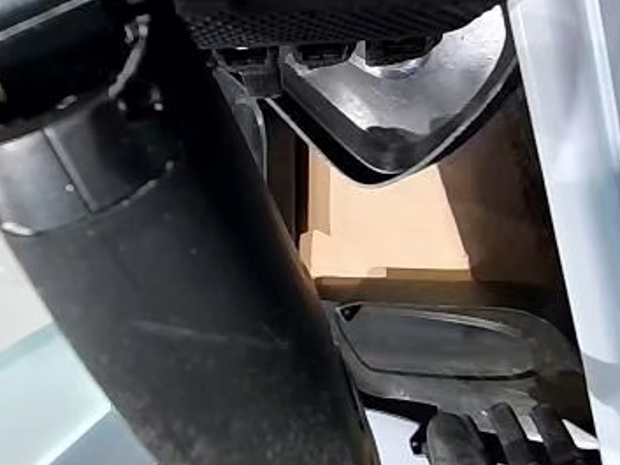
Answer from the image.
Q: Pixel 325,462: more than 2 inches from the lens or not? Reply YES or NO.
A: YES
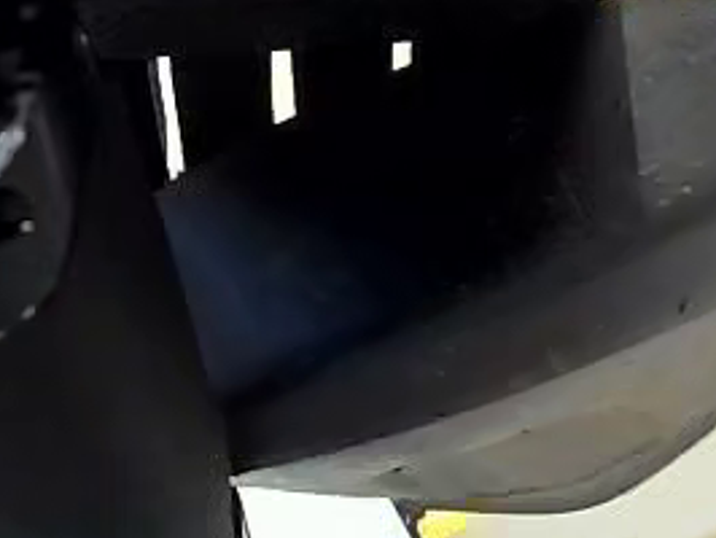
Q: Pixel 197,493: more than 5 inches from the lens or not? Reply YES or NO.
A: NO
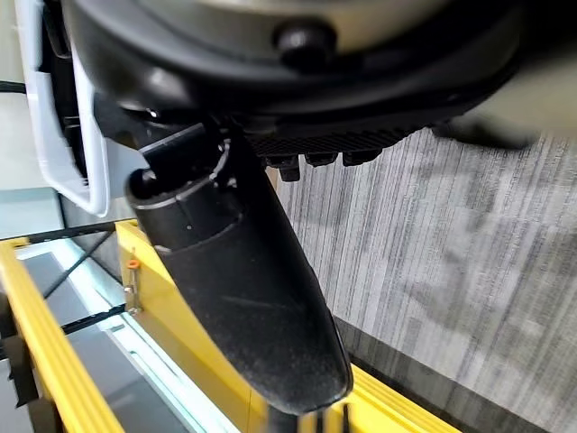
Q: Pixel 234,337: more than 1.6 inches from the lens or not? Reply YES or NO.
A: YES
